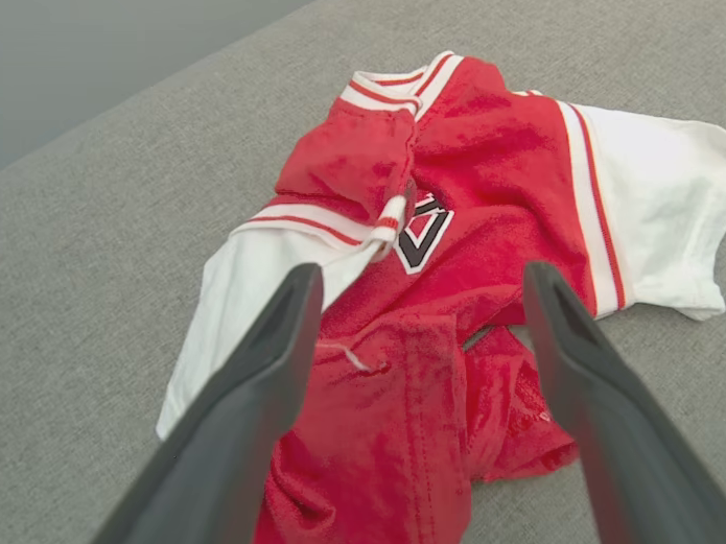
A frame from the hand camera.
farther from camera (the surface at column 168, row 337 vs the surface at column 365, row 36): the surface at column 365, row 36
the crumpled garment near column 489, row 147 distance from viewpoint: 25.3 cm
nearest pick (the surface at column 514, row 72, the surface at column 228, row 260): the surface at column 228, row 260
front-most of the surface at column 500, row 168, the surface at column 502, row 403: the surface at column 502, row 403
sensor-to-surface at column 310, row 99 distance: 31.8 cm
